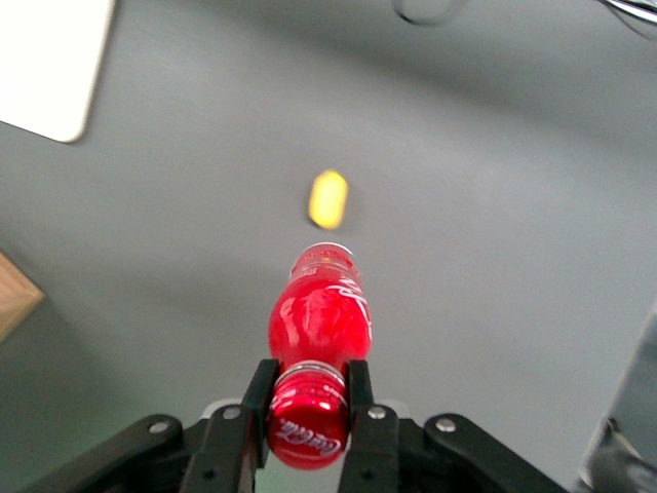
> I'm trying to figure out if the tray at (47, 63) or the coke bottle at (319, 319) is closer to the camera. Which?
The coke bottle
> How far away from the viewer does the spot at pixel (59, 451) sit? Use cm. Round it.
71 cm
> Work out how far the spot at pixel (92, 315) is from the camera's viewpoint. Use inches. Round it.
27 in
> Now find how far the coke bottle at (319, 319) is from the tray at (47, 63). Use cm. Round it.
73 cm
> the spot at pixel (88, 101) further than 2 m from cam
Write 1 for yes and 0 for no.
0
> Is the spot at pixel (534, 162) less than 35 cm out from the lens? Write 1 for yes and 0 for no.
0
